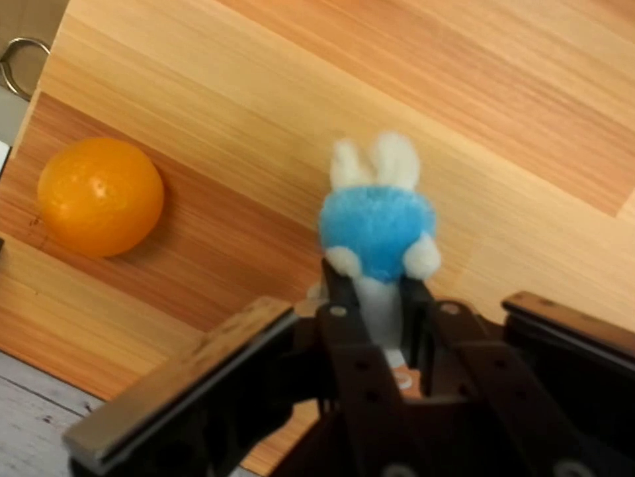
<question>What's the distance to the spot at pixel <599, 301> from the camera position?</question>
<answer>About 209 millimeters.</answer>
<question>What's the depth of the spot at pixel <337, 212> in this frame?</question>
<answer>About 160 millimeters.</answer>
<question>closer one? the spot at pixel <131, 182> / the spot at pixel <36, 359></question>
<answer>The spot at pixel <131, 182>.</answer>
<question>Judging from the image, how far is the spot at pixel <599, 301> from the spot at pixel <43, 100>?</question>
<answer>About 243 millimeters.</answer>
<question>Where along the depth axis is the spot at pixel <442, 43>, counting from the camera?</question>
<answer>About 188 millimeters.</answer>
<question>Tell me the distance between the spot at pixel <442, 43> and the spot at pixel <131, 182>.</question>
<answer>About 127 millimeters.</answer>
<question>Distance of the spot at pixel <169, 110> from the lens?</question>
<answer>About 193 millimeters.</answer>
